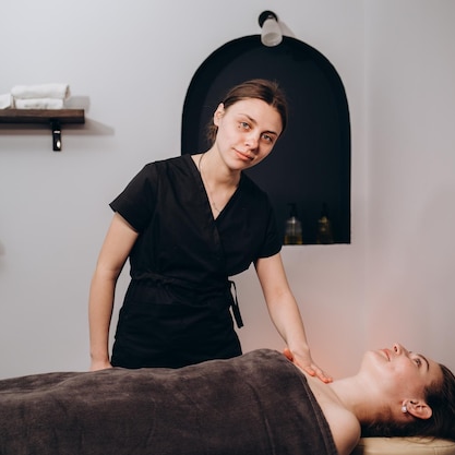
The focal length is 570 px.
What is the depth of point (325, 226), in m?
2.59
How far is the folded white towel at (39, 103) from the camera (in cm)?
226.4
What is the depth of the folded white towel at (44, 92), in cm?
226.0
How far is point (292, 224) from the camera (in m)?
2.56
